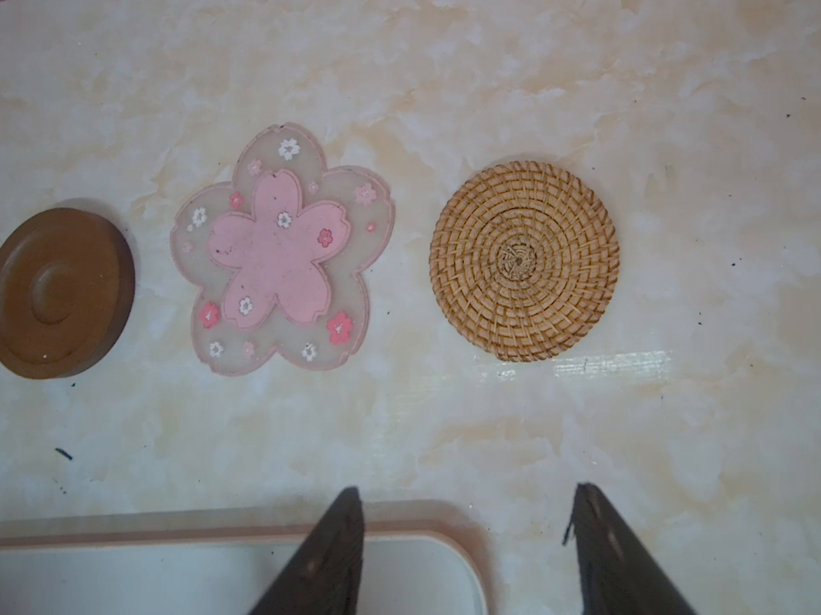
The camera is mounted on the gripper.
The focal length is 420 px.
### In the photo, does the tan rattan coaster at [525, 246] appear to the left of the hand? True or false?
false

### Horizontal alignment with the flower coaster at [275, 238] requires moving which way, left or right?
left

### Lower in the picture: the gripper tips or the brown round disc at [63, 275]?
the gripper tips

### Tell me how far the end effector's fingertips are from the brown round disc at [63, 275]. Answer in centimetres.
33.9

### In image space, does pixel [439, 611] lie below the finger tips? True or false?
true

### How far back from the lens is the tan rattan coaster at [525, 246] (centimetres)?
24.4

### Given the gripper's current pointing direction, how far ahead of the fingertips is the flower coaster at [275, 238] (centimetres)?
19.1

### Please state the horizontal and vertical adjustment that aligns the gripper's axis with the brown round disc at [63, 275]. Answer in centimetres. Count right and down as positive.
[-27.6, 4.0]

